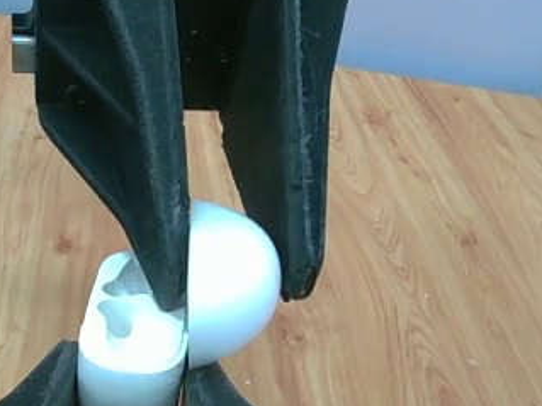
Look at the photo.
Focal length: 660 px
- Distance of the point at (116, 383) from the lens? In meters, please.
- approximately 0.113 metres
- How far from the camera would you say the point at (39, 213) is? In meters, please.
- approximately 0.476 metres
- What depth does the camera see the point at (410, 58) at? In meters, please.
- approximately 0.857 metres
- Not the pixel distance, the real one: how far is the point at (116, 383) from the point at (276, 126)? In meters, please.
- approximately 0.065 metres
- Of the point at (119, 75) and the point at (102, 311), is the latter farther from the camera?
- no
